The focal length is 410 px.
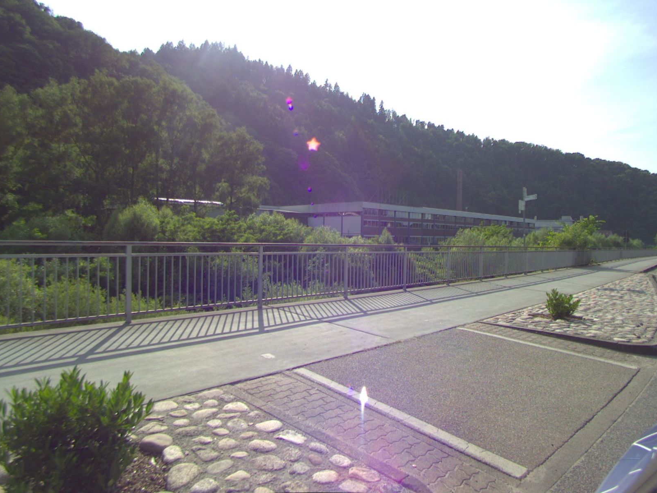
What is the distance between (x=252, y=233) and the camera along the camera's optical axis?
143 ft

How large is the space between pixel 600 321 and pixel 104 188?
6014 cm

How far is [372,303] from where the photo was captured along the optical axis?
8.57m

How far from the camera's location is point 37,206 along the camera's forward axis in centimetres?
5868

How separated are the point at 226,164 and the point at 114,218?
3574cm

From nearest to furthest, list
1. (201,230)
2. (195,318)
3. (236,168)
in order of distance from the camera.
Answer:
1. (195,318)
2. (201,230)
3. (236,168)

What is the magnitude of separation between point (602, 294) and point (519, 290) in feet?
6.80

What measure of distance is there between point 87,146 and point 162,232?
3019 cm

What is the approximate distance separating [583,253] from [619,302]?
1840 centimetres

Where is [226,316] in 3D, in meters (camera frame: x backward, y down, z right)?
(-31.78, 5.30, -7.98)

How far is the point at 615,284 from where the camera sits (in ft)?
48.1

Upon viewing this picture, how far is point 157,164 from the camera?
67.3m

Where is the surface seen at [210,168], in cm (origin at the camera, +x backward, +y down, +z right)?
(-6937, -1295, -2034)

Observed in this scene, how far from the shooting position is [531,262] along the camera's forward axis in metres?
18.4

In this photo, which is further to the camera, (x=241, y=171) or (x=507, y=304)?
(x=241, y=171)

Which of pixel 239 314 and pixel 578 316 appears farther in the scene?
pixel 239 314

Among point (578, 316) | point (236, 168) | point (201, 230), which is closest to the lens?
point (578, 316)

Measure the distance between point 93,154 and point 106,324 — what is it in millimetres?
46917

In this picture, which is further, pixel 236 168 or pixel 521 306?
pixel 236 168

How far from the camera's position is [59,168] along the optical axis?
188ft

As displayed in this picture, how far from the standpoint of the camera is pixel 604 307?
29.6ft

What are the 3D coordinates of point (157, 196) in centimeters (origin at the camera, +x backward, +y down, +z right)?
(-6435, -771, -2735)

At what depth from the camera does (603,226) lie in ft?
90.8
